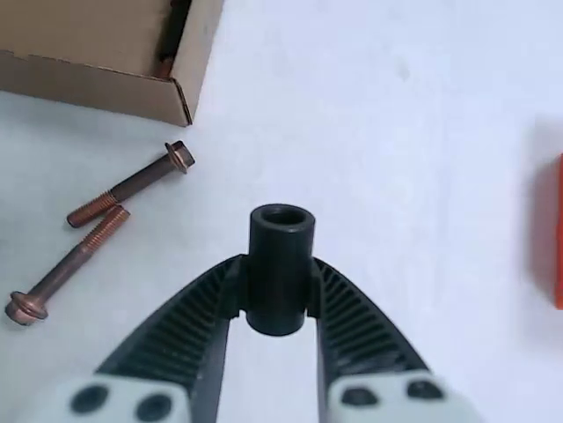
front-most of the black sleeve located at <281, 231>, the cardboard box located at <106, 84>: black sleeve
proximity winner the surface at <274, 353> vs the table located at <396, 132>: surface at <274, 353>
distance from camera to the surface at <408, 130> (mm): 249
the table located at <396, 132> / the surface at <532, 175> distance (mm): 90
